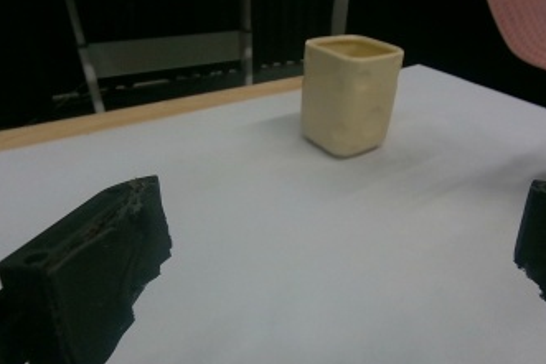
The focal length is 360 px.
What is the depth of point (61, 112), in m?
1.67
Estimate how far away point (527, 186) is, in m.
0.38
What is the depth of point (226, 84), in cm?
214.9
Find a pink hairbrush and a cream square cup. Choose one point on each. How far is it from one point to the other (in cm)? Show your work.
Pink hairbrush: pixel (543, 12), depth ≈ 24.9 cm
Cream square cup: pixel (352, 61), depth ≈ 32.8 cm
Gap in the image plane ≈ 12.5 cm
Depth gap = 32.8 - 24.9 = 7.9 cm
Total distance = √(gap in the image plane² + depth gap²) = √(12.5² + 7.9²) = 14.8 cm
